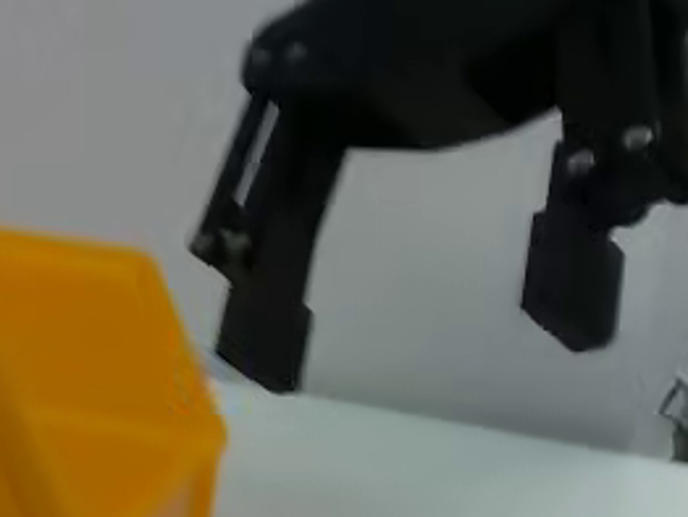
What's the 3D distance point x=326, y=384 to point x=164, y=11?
8.3 inches.

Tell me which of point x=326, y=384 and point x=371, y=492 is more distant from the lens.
Point x=326, y=384.

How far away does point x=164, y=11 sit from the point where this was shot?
32.6 inches.

